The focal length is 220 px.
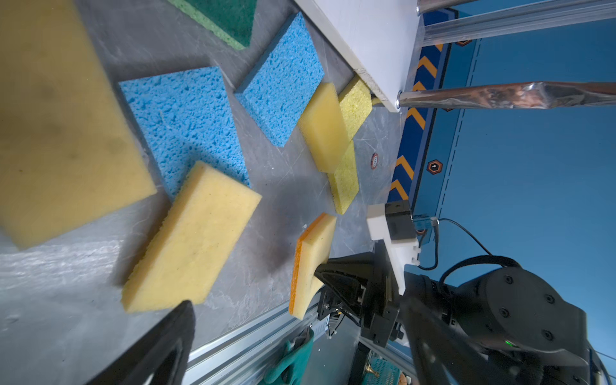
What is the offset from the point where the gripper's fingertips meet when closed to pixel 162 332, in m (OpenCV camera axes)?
(-0.045, -0.006, -0.022)

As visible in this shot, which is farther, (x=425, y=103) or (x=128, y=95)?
(x=425, y=103)

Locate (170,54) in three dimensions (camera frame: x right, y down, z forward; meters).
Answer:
(-0.100, -0.097, 0.167)

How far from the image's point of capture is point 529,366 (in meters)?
0.19

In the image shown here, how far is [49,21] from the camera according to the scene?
10.7cm

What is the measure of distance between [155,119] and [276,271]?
246mm

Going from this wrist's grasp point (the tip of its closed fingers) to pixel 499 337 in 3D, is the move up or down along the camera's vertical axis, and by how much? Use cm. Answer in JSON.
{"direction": "down", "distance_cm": 6.1}

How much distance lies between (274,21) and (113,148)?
0.652 feet

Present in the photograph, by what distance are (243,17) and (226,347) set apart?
348 millimetres

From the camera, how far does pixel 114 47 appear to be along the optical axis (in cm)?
14.2

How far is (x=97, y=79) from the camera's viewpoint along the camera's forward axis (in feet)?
0.41

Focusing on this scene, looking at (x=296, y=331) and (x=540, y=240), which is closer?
(x=296, y=331)

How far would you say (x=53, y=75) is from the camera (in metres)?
0.11

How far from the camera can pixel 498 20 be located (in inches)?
24.59

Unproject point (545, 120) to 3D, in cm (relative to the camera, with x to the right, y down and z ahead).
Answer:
(65.3, -16.9, 57.4)

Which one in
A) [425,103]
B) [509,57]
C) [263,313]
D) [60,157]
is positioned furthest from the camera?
[509,57]

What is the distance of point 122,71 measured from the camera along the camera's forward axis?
0.15m

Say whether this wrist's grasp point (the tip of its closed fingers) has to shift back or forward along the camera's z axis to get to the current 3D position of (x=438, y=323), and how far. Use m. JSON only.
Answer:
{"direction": "back", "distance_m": 0.017}

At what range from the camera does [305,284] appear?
254 millimetres

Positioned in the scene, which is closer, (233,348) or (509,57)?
(233,348)

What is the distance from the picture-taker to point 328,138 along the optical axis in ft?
1.04

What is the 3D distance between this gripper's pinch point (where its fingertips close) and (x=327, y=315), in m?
0.46

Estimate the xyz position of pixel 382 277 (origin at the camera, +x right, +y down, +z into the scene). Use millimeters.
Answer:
(97, 97, 253)

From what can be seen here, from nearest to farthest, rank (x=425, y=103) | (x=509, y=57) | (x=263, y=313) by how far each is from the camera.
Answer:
(x=263, y=313) < (x=425, y=103) < (x=509, y=57)

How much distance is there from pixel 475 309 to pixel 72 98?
32.4 cm

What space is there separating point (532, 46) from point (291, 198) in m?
0.81

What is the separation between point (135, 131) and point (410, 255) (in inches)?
10.81
